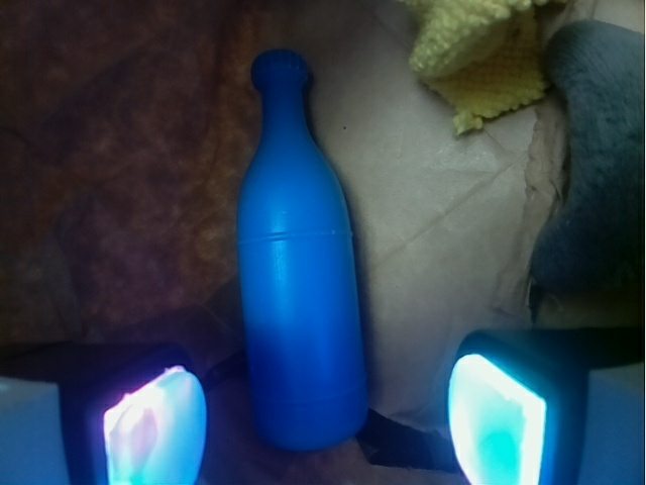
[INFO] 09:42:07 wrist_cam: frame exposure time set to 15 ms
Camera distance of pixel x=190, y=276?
107 millimetres

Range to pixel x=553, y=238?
75 millimetres

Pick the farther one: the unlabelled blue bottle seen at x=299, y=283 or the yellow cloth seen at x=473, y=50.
the unlabelled blue bottle

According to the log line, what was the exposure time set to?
15 ms

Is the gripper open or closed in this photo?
The gripper is open, with a wide gap between its fingers.

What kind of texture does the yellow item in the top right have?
It has a bumpy, knitted-looking texture.

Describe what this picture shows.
A plain blue bottle lies on a brown and beige surface between two glowing gripper fingertips, with a yellow cloth and a dark grey fuzzy object to the right.

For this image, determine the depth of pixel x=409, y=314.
98 millimetres

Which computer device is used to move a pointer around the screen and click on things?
A mouse

